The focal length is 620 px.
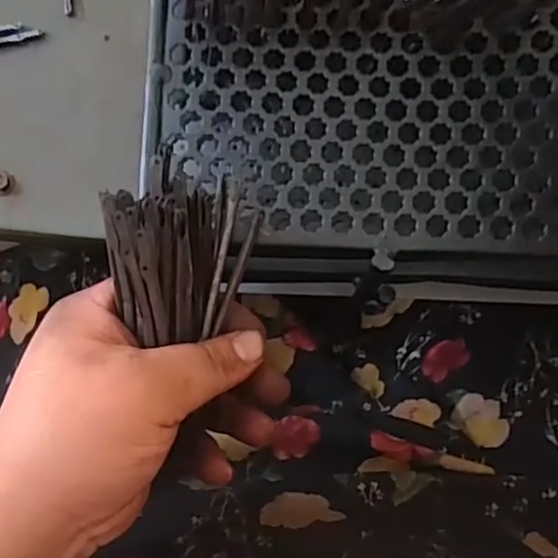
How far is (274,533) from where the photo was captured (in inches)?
10.92

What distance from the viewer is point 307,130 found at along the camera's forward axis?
0.262 metres

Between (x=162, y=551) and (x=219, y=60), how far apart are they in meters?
0.209

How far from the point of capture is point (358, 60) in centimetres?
27.2

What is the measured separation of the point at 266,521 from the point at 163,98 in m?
0.191

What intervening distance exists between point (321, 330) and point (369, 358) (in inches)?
1.68

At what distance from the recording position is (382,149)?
264 millimetres

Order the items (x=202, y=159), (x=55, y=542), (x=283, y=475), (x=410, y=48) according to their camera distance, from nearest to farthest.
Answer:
1. (x=55, y=542)
2. (x=202, y=159)
3. (x=410, y=48)
4. (x=283, y=475)

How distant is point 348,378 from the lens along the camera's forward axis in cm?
42.1

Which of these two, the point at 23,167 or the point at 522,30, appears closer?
the point at 522,30

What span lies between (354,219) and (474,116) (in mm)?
60

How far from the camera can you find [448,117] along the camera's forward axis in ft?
0.885

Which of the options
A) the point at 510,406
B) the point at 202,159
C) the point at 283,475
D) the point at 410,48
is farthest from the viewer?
the point at 510,406

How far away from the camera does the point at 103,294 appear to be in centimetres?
23.3

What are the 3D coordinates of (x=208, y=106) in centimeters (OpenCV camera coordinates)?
(-2.9, -6.2, 25.8)

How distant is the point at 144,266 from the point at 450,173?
0.124 metres

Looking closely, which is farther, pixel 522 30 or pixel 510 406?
pixel 510 406

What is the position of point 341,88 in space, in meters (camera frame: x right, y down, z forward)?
(0.021, -0.068, 0.269)

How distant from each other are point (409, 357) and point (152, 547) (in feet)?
0.738

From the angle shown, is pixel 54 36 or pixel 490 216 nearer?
pixel 490 216

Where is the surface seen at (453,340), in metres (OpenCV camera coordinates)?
(0.108, 0.044, 0.411)

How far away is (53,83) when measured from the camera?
1.153 ft

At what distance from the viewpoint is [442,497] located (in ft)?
1.070
